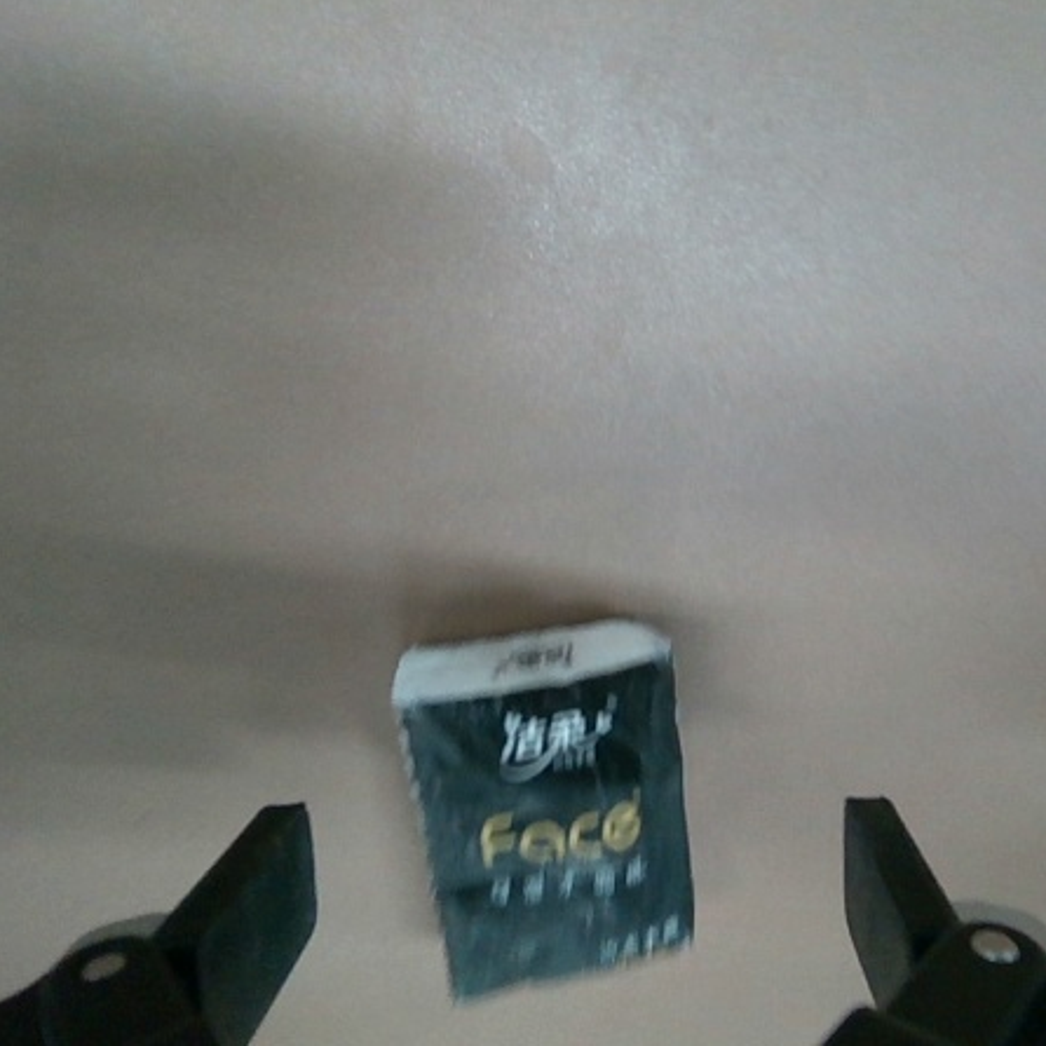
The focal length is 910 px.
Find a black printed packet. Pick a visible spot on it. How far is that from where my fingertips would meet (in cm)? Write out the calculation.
Where the fingertips would meet: pixel (579, 817), depth ≈ 16.4 cm
Black printed packet: pixel (542, 742), depth ≈ 16.8 cm
Forward = object depth - fingertip depth = 16.8 - 16.4 = 0.4 cm
Right of the fingertips ≈ -0.7 cm
Down from the fingertips ≈ -1.2 cm
Total distance = √(forward² + right² + down²) = √(0.4² + (-0.7)² + (-1.2)²) = 1.4 cm
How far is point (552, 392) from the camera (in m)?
0.173
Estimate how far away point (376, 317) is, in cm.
16.2
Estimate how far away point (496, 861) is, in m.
0.173
